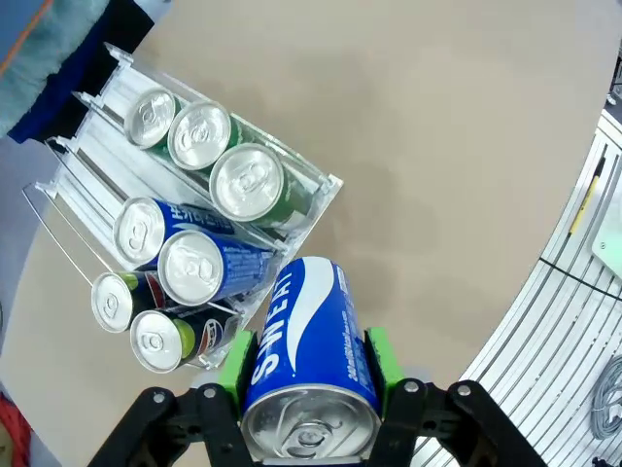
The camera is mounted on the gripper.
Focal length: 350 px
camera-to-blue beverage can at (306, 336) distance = 125 mm
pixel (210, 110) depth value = 235 mm
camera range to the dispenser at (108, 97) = 419 mm
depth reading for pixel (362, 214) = 355 mm
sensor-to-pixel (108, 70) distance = 426 mm
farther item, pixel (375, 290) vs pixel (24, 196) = Pixel (24, 196)
